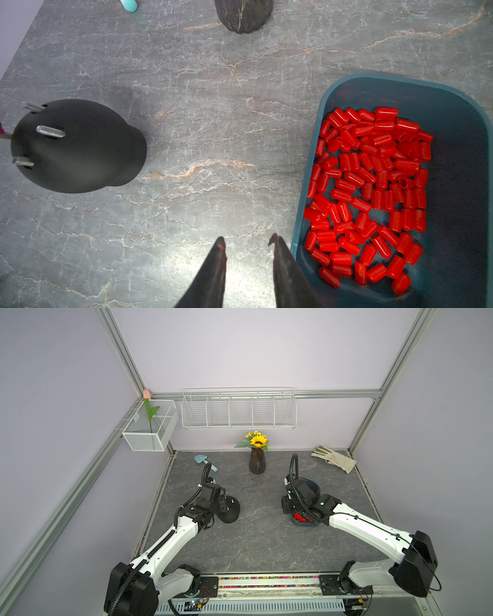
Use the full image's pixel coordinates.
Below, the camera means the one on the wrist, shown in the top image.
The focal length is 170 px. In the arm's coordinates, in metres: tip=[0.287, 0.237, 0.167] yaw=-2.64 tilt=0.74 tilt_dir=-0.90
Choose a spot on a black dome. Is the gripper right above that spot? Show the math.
Black dome: pixel (85, 154)
Spot straight below the gripper: (264, 219)
Gap right in the image ≈ -0.193 m
Gap up in the image ≈ 0.069 m
Image right, in the arm's axes = (cos(yaw), sin(yaw)) = (cos(-2.64), sin(-2.64)) = (-0.877, -0.481)
Image up, in the arm's axes = (-sin(yaw), cos(yaw)) = (0.481, -0.877)
Move = gap right × image right + gap up × image up = -0.193 × (-0.877, -0.481) + 0.069 × (0.481, -0.877) = (0.202, 0.032) m
Target = tip + move = (0.287, 0.237) + (0.202, 0.032) = (0.489, 0.269) m
Distance to move = √(0.202² + 0.032²) = 0.205 m
Lined up (within 0.02 m)? 0.205 ≥ 0.02, so no
